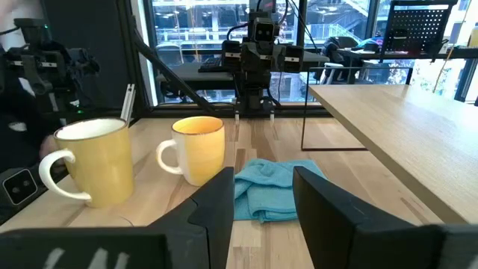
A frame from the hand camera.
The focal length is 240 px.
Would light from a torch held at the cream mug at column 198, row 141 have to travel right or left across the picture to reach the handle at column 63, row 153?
left

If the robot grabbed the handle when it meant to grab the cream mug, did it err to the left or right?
left

